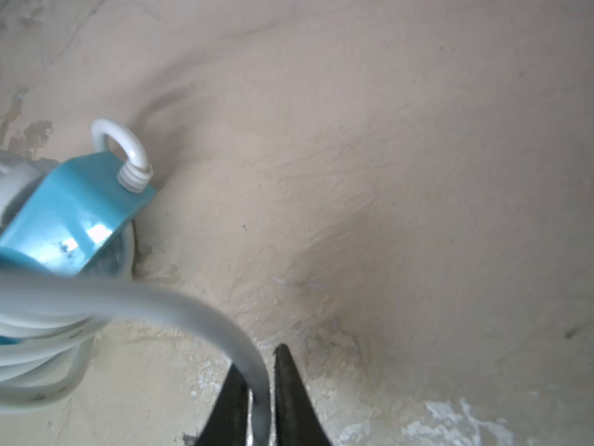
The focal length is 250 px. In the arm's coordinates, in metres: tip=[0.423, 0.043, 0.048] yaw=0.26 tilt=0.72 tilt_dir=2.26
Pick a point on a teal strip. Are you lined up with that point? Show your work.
Teal strip: at (72, 216)
Going straight down, the gripper lands at: (264, 364)
Error right in the picture ≈ -0.075 m
Error up in the picture ≈ 0.052 m
Picture right, in the arm's axes = (cos(yaw), sin(yaw)) = (cos(0.26), sin(0.26)) = (0.966, 0.257)
Picture up, in the arm's axes = (-sin(yaw), cos(yaw)) = (-0.257, 0.966)
Move = error right × picture right + error up × picture up = -0.075 × (0.966, 0.257) + 0.052 × (-0.257, 0.966) = (-0.086, 0.031) m
Goal = tip + move = (0.423, 0.043) + (-0.086, 0.031) = (0.337, 0.074) m
Distance to move = √((-0.086)² + 0.031²) = 0.091 m
Lined up (within 0.02 m)? 0.091 ≥ 0.02, so no
